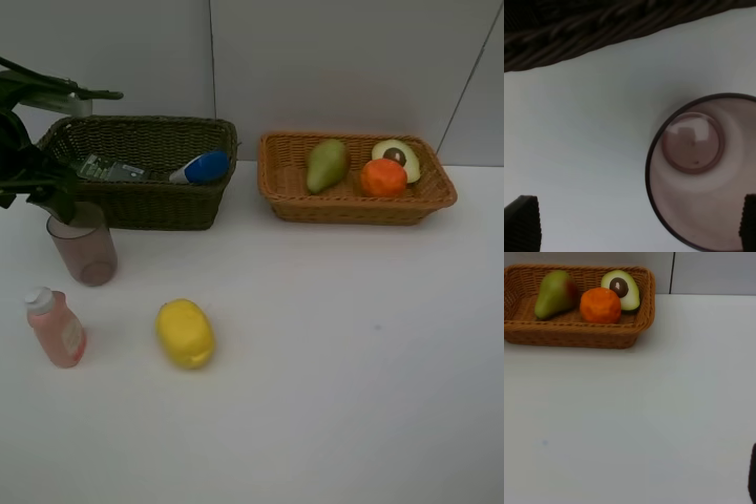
The camera is separated from the light basket at (560,336) by 52.9 cm.
The real-world distance between the light basket at (560,336) and the spot at (517,307) is approximately 15.4 cm.
The real-world distance between the spot at (562,455) and the spot at (578,312) is approximately 29.6 cm.
Looking through the camera, the spot at (567,288) is about 57.0 cm away.
In camera coordinates, the spot at (513,336) has a depth of 53.7 cm.
From where the picture was taken, the spot at (587,375) is about 51.7 cm away.
